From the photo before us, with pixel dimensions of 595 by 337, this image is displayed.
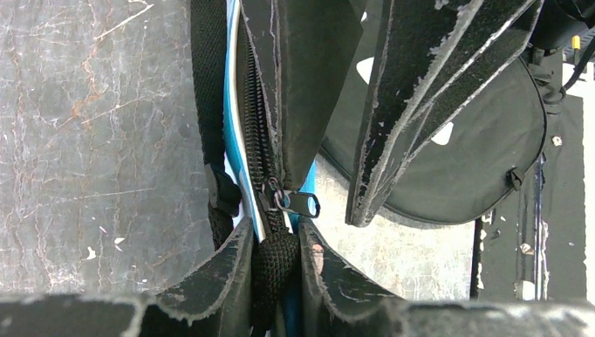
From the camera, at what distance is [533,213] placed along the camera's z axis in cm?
39.5

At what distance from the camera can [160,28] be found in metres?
0.38

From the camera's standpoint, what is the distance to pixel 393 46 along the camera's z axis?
0.08 meters

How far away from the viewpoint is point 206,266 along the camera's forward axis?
9.1cm

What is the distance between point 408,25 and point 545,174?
1.336 feet

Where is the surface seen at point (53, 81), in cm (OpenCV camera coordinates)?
(-23.3, -8.3, 35.0)

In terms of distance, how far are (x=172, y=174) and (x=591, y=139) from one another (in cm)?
45.1

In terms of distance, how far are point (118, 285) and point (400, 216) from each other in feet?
0.87

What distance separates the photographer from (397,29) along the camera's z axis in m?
0.08

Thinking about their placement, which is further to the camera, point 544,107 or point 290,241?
point 544,107

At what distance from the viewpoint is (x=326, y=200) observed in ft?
1.20

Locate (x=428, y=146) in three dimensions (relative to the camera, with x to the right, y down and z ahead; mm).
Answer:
(124, -21, 363)

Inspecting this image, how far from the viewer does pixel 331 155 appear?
0.36 metres

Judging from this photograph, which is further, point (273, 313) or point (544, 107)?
point (544, 107)

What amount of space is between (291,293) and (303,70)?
0.215ft

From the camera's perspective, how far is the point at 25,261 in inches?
12.11

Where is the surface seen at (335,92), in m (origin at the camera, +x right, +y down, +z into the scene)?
(0.013, -0.027, 0.134)

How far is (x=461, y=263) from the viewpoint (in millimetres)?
371

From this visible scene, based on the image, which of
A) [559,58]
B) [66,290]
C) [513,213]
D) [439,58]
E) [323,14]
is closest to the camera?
[439,58]

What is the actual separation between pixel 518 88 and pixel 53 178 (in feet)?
1.51

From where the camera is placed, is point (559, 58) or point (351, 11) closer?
point (351, 11)

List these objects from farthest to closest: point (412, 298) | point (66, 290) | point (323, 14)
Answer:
point (412, 298)
point (66, 290)
point (323, 14)
